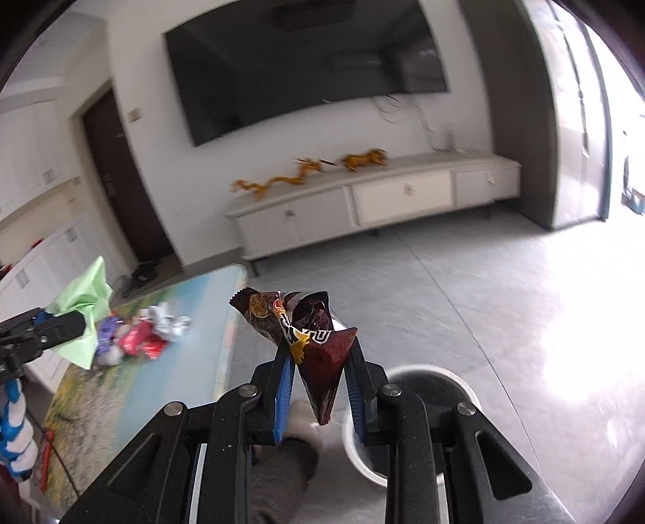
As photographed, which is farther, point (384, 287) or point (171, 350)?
point (384, 287)

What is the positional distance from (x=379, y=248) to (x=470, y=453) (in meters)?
1.343

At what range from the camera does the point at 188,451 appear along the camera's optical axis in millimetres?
56

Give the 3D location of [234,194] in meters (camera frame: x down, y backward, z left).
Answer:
(-0.530, -1.394, 0.511)

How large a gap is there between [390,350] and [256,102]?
1353 mm

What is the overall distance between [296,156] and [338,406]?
4.129 ft

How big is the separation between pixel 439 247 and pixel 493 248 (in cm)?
31.5

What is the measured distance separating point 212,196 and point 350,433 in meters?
1.482

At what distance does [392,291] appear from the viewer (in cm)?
103.0

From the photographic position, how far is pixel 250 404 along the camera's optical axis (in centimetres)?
7.1

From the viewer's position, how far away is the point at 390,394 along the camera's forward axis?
2.85 inches

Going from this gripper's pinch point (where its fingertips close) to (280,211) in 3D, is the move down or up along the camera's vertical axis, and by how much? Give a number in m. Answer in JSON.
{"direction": "up", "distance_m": 0.384}

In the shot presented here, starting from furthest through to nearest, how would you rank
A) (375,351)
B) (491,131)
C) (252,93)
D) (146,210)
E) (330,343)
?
1. (146,210)
2. (491,131)
3. (252,93)
4. (375,351)
5. (330,343)

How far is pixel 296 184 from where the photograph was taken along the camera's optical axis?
49.21 inches

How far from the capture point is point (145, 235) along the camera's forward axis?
211.6cm

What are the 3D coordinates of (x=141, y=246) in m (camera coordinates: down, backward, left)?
(-0.377, -2.174, 1.917)

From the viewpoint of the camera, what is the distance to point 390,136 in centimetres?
127.8

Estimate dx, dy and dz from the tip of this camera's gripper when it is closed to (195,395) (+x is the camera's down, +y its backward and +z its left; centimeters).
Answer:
(11.1, -13.9, 16.0)

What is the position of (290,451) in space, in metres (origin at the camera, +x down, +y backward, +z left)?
(0.372, -0.447, 0.060)

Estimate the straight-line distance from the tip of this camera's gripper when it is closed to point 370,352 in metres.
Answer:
0.731

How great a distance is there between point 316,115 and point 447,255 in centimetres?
104.3

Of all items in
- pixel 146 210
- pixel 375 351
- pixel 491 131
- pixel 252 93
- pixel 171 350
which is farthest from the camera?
pixel 146 210

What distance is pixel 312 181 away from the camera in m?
1.229

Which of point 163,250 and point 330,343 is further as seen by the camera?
point 163,250

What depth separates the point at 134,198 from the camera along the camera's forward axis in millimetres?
1882

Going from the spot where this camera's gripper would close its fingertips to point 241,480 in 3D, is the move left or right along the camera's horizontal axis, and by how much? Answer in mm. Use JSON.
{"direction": "left", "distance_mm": 20}

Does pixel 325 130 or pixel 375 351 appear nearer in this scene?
pixel 375 351
